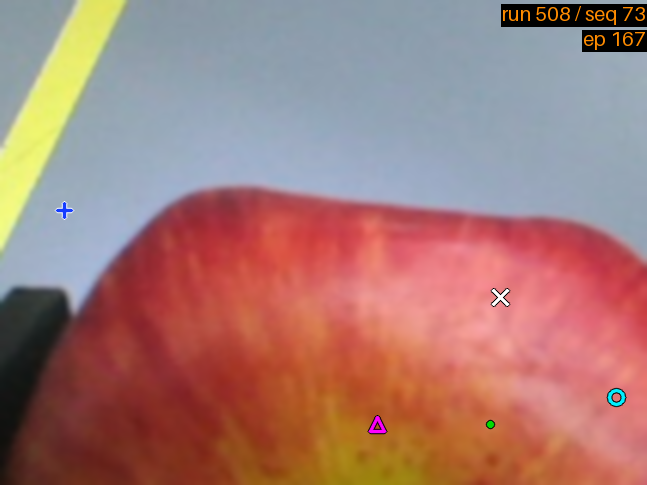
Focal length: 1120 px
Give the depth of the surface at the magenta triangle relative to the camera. About 9.3 centimetres.
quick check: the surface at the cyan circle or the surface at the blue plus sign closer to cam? The surface at the cyan circle.
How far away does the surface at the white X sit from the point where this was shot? About 9.7 centimetres.
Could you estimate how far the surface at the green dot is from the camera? About 9.3 centimetres.
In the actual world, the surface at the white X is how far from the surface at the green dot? About 1.1 centimetres.
